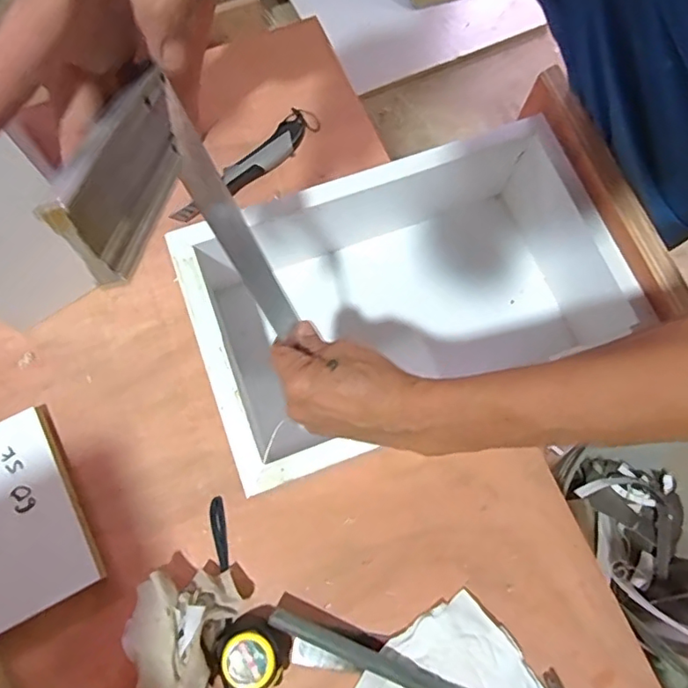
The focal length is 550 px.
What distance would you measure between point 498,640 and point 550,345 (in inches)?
12.31

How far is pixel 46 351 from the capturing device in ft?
2.047

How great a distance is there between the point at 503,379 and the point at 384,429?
0.084m

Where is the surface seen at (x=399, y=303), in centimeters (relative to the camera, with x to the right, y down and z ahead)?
(6.6, -4.8, 65.1)

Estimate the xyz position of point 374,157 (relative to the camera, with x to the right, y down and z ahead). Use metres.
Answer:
(0.041, -0.250, 0.740)

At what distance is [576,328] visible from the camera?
0.604m

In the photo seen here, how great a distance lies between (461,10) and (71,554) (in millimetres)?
1403

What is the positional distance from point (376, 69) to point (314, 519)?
1.110 meters

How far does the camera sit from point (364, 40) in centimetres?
131.9

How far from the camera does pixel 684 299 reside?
1.664 ft

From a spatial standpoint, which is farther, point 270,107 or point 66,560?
point 270,107

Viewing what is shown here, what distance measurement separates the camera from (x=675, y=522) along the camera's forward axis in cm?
90.1

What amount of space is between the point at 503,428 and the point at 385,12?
1309 mm

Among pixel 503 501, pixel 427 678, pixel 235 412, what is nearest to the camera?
pixel 235 412

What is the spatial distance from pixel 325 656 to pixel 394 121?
1090 mm

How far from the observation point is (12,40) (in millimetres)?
213

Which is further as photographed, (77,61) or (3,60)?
(77,61)

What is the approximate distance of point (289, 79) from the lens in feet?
2.492

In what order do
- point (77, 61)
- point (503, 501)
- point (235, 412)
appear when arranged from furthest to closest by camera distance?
point (503, 501) → point (235, 412) → point (77, 61)

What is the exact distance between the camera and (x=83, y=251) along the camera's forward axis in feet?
0.736

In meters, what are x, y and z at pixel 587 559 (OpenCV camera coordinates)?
(0.267, 0.237, 0.606)

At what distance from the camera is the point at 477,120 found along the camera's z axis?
4.161ft

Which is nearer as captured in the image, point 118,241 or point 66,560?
point 118,241
